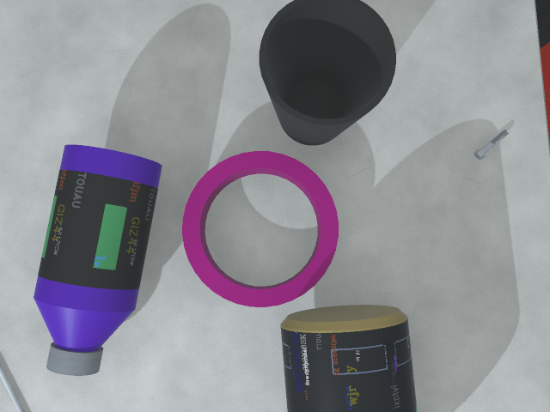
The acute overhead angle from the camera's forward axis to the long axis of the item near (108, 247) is 8°.
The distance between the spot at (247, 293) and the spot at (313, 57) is 15 cm.
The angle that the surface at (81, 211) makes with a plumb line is 85°.
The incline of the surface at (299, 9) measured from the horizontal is 83°.
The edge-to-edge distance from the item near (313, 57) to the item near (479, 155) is 9 cm.
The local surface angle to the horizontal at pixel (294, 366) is 59°.
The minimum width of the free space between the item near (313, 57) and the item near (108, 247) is 8 cm.
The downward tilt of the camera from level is 85°.
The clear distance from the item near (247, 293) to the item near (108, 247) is 2 cm.
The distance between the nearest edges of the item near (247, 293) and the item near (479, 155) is 10 cm.
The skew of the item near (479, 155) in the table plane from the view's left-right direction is 39°.
